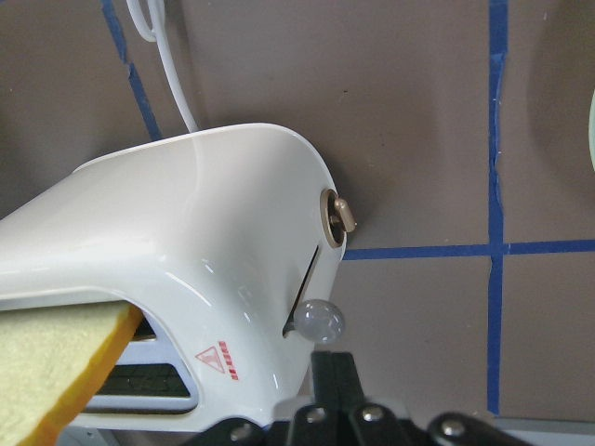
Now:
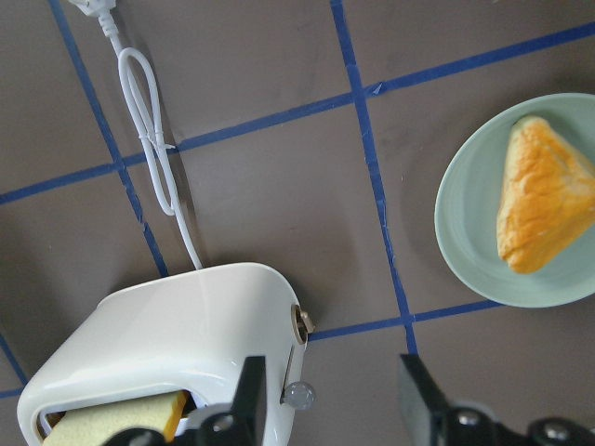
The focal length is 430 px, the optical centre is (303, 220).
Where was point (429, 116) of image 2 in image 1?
out of view
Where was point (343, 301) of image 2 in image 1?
[406, 211]
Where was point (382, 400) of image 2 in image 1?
[436, 348]
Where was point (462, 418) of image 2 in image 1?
on the gripper
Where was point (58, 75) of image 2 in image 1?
out of view
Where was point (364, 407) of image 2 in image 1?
[410, 351]
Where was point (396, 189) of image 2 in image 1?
[532, 32]
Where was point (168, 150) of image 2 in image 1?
out of view
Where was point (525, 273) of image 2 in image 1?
out of view
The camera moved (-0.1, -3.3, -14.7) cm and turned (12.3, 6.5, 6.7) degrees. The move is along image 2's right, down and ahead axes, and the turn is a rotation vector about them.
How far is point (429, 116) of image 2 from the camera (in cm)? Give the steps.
Match in image 1: out of view, so can't triangulate
Estimated depth ~ 38.8 cm
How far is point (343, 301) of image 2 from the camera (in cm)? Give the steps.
Match in image 1: (406, 211)
Lens distortion: small
Corrected for the turn = (406, 211) rotated by (-12.3, -6.5, -6.7) degrees = (360, 294)
Shift in x = 360 - 343 = 17 px
Pixels from centre = 360 - 303 = 57 px
Depth = (focal length * move right - pixels from centre * move ahead) / shift = (430 * (-0.1) - 57 * (-14.7)) / 17 = (-43 - (-837.9)) / 17 = 794.9 / 17 = 46.8 cm
